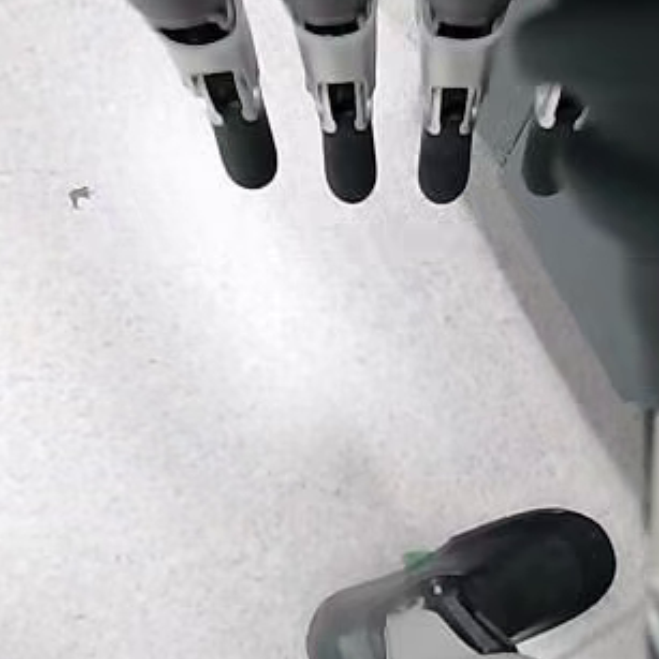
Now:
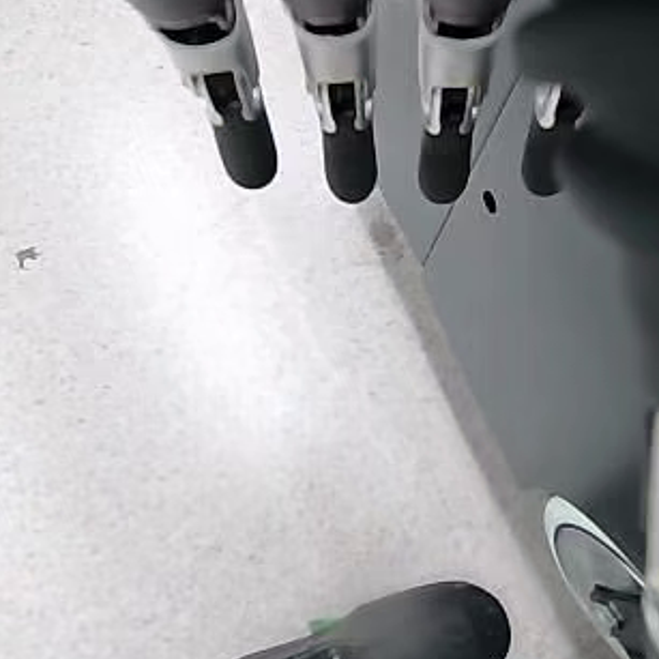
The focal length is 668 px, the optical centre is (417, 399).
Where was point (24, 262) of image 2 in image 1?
[78, 202]
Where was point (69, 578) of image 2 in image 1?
[154, 522]
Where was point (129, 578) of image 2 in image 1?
[215, 519]
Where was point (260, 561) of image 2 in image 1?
[347, 496]
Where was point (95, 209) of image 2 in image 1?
[144, 141]
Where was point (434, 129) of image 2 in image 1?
on the gripper
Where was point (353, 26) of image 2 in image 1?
on the gripper
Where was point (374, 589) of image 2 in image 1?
[467, 519]
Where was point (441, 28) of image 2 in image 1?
on the gripper
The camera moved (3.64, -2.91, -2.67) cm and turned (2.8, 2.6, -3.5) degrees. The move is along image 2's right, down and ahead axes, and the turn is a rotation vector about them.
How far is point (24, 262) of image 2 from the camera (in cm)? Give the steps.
In image 1: (78, 202)
Lens distortion: small
With the camera's turn undone = (78, 202) rotated by (-2.8, -2.6, 3.5) degrees = (56, 211)
Shift in y = 211 − 262 = -51 px
Pixels from centre = 211 − 399 = -188 px
Depth = (focal length × move down − pixels from centre × move ahead) / shift = (668 × (-2.91) − (-188) × (-2.67)) / (-51) = (-1943.88 − 501.96) / (-51) = -2445.84 / (-51) = 48.0 cm
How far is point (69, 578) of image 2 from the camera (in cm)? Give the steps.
In image 1: (154, 522)
Lens distortion: small
With the camera's turn undone = (154, 522) rotated by (-2.8, -2.6, 3.5) degrees = (107, 541)
Shift in x = 107 − 69 = 38 px
Pixels from centre = 107 − 417 = -310 px
Depth = (focal length × move right − pixels from centre × move ahead) / shift = (668 × 3.64 − (-310) × (-2.67)) / 38 = (2431.52 − 827.7) / 38 = 1603.82 / 38 = 42.2 cm
